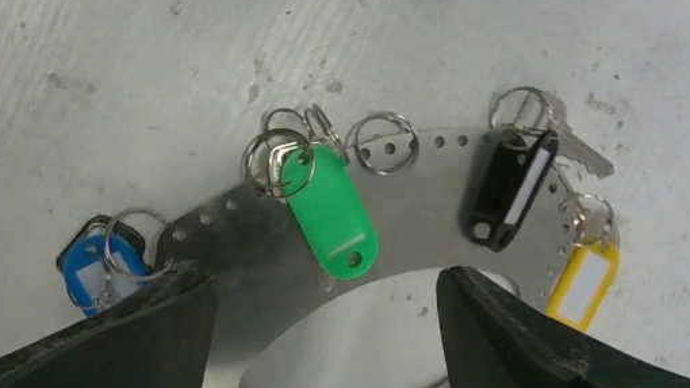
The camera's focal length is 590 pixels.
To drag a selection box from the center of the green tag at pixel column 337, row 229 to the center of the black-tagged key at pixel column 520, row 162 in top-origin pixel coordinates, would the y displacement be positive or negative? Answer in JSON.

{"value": "negative"}

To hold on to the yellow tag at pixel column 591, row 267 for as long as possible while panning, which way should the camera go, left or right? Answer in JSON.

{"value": "right"}

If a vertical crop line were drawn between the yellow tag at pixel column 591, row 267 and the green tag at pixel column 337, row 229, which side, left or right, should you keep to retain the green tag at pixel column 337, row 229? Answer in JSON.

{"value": "left"}

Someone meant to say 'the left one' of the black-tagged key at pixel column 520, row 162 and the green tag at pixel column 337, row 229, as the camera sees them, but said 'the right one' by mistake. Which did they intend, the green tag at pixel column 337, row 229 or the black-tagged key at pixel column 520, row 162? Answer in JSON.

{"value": "the green tag"}

